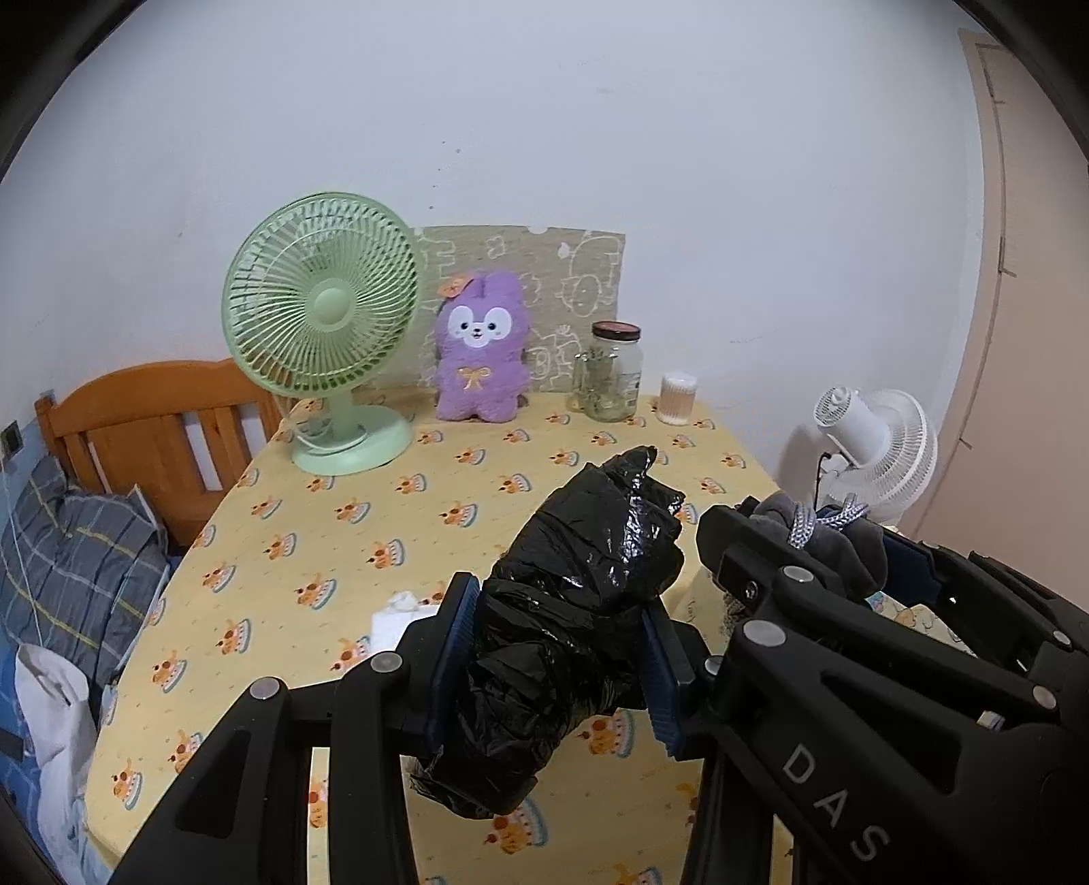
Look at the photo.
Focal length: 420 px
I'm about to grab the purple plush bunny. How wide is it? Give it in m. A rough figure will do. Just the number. 0.12
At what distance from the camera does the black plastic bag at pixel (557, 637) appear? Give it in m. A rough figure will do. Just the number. 0.09
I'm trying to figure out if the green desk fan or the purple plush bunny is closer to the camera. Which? green desk fan
